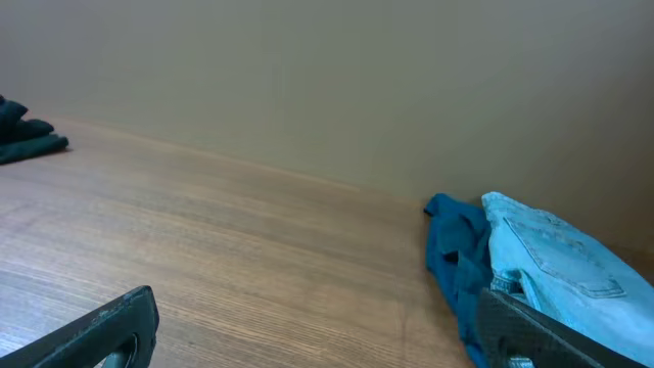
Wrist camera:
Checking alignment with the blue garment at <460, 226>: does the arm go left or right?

Right.

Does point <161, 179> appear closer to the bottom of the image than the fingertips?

No.

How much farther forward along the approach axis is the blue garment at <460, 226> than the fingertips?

Approximately 32.7 centimeters.

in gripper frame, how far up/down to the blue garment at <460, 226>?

Down 17.8 centimeters.

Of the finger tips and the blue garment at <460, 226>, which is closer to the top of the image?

The blue garment at <460, 226>.

